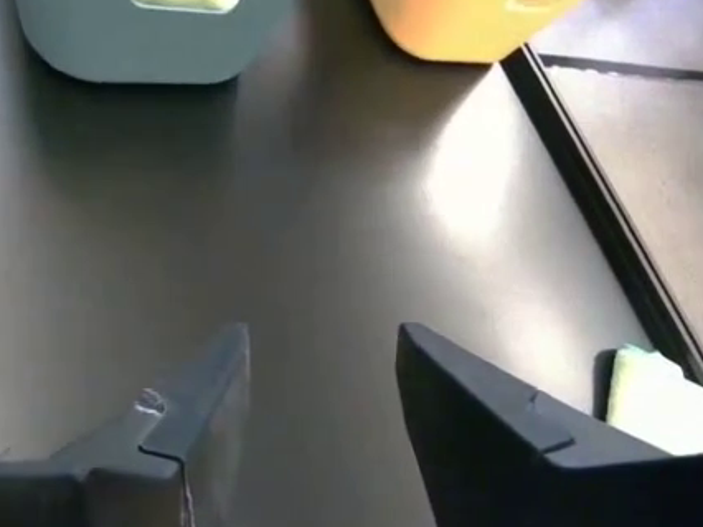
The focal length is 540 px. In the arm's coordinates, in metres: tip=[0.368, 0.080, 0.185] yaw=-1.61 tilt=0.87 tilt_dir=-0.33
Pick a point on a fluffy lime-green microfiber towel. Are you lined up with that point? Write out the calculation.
Fluffy lime-green microfiber towel: at (662, 408)
Going straight down, the gripper lands at: (183, 460)
Error right in the picture ~ 0.329 m
Error up in the picture ~ 0.044 m
Picture right, in the arm's axes = (cos(yaw), sin(yaw)) = (cos(-1.61), sin(-1.61)) = (-0.039, -0.999)
Picture up, in the arm's axes = (-sin(yaw), cos(yaw)) = (0.999, -0.039)
Move = error right * picture right + error up * picture up = 0.329 * (-0.039, -0.999) + 0.044 * (0.999, -0.039) = (0.031, -0.330) m
Goal = tip + move = (0.368, 0.080) + (0.031, -0.330) = (0.399, -0.250) m
Distance to move = sqrt(0.031**2 + (-0.330)**2) = 0.331 m
Lined up (within 0.02 m)? 0.331 >= 0.02, so no
